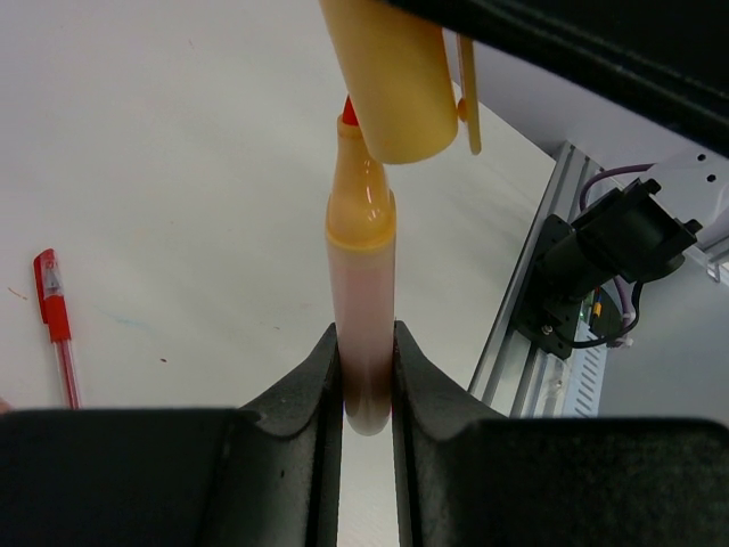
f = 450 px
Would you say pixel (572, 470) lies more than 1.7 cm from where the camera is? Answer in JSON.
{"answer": true}
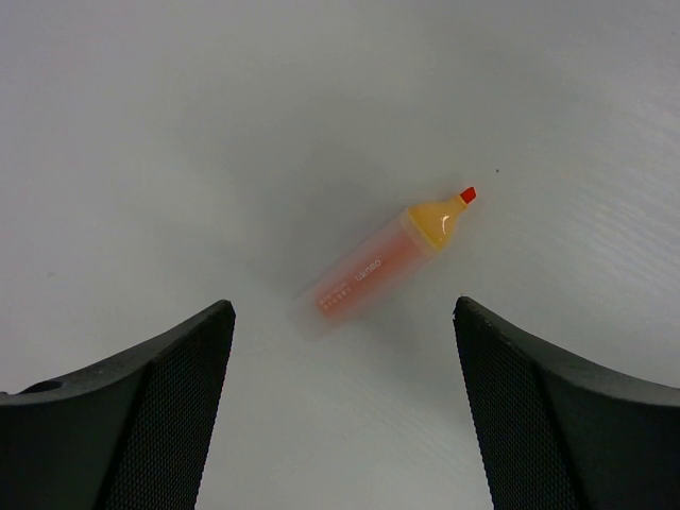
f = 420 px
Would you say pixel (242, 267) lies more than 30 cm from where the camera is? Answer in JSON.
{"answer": false}
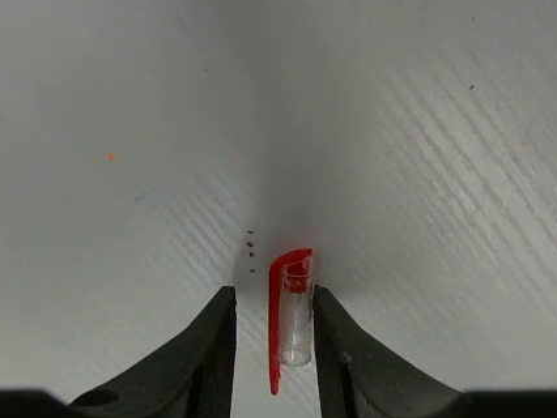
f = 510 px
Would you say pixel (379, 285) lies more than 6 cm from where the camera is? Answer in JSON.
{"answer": true}
